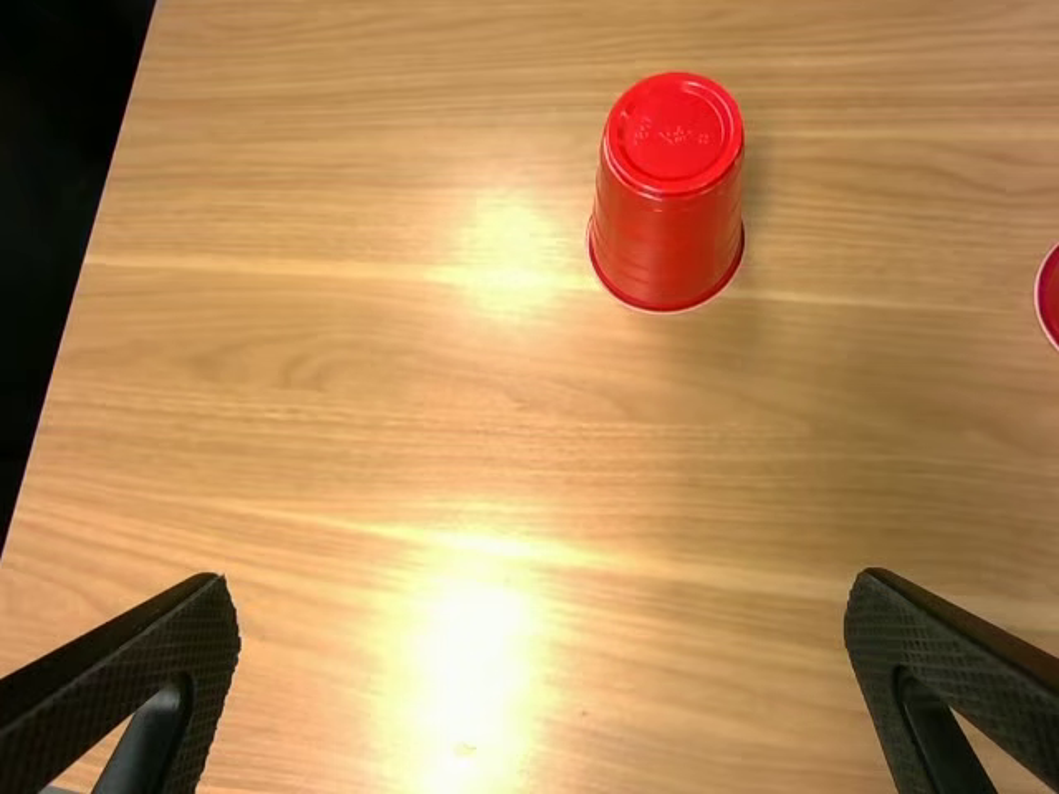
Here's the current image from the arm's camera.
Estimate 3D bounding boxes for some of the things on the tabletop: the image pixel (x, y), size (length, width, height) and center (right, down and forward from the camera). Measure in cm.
1. red plastic cup: [666, 232]; [7.7, 7.6, 11.2]; [7.0, -9.4, 33.9] cm

